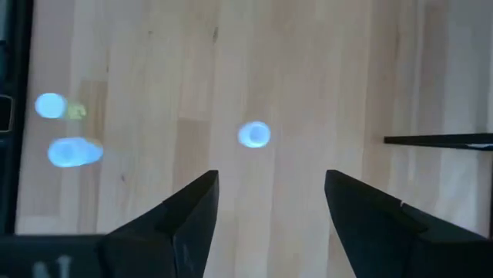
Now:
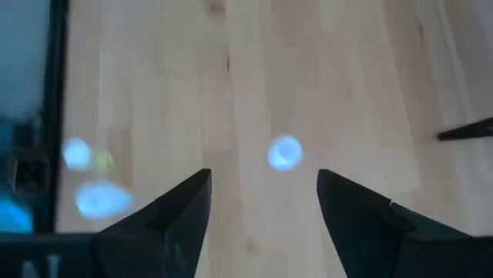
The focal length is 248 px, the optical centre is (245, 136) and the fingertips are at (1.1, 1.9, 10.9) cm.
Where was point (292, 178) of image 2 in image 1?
[257, 157]
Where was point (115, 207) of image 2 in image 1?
[86, 158]
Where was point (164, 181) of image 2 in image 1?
[136, 141]
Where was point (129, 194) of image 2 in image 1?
[100, 148]
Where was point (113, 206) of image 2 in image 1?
[84, 157]
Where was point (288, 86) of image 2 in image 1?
[269, 70]
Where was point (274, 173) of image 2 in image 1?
[242, 150]
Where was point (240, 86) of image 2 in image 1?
[223, 60]
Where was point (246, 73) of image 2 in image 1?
[231, 49]
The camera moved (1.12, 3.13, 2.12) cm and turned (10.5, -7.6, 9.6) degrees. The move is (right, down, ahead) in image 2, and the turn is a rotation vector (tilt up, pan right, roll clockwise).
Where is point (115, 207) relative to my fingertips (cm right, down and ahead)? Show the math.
Same point in image 1: (86, 158)
Lens distortion: small
Without the rotation = (86, 158) rotated by (-10.5, 7.6, -9.6) degrees = (133, 225)
Disparity in x = 133 - 115 = 18 px
Pixels from centre = 133 - 245 = -112 px
Depth = (focal length * move right - pixels from centre * move ahead) / disparity = (248 * 1.12 - (-112) * 2.12) / 18 = (277.76 - (-237.44)) / 18 = 515.2 / 18 = 28.6 cm
Right of the camera = (x - centre x) * depth / focal length = (115 - 245) * 28.6 / 248 = -15.0 cm
Down from the camera = (y - centre y) * depth / focal length = (207 - 136) * 28.6 / 248 = 8.2 cm
From the fingertips = (right, down, depth) - fingertips = (-15.0, 8.2, 28.6) - (1.1, 1.9, 10.9) = (-16.1, 6.3, 17.7) cm
Between the fingers? no
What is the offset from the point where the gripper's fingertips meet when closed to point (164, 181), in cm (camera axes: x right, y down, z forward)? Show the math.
Same point in image 1: (136, 141)
Lens distortion: small
Without the rotation = (136, 141) rotated by (-10.5, 7.6, -9.6) degrees = (177, 201)
Disparity in y = 201 - 181 = 20 px
Pixels from centre = 201 - 136 = 65 px
Depth = (focal length * move down - pixels from centre * move ahead) / disparity = (248 * 3.13 - 65 * 2.12) / 20 = (776.24 - 137.8) / 20 = 638.44 / 20 = 31.9 cm
Right of the camera = (x - centre x) * depth / focal length = (164 - 245) * 31.9 / 248 = -10.4 cm
Down from the camera = (y - centre y) * depth / focal length = (181 - 136) * 31.9 / 248 = 5.8 cm
From the fingertips = (right, down, depth) - fingertips = (-10.4, 5.8, 31.9) - (1.1, 1.9, 10.9) = (-11.5, 3.9, 21.0) cm
Between the fingers? no
